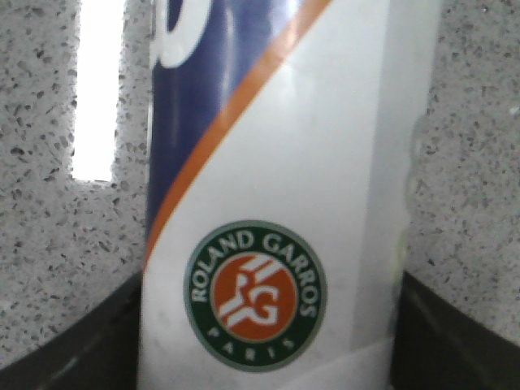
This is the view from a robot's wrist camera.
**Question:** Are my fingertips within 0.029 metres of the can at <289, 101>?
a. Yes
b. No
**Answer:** b

